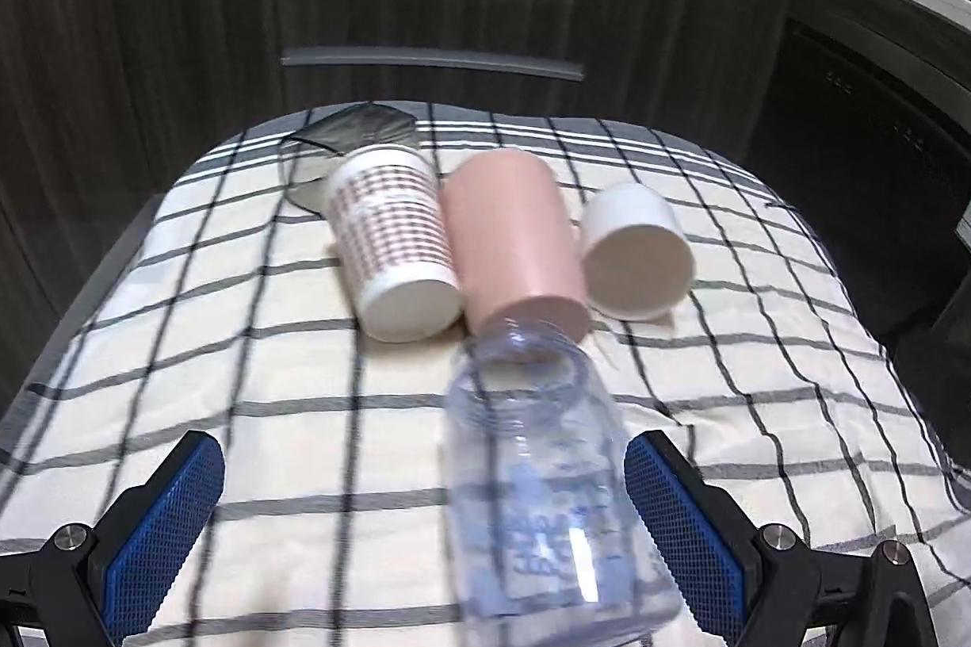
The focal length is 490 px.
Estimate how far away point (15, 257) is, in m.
0.624
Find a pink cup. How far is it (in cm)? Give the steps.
Pixel: (510, 232)
Endpoints: (454, 263), (574, 236)
Apparent span = sqrt((574 - 454)^2 + (263 - 236)^2) = 123 px
Real span: about 6.5 cm
Depth = focal length * real span / apparent span = 490 * 6.5 / 123 = 25.9 cm
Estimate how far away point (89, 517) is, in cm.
16.6
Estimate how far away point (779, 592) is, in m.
0.050
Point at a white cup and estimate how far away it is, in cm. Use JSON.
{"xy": [634, 250], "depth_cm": 24.6}
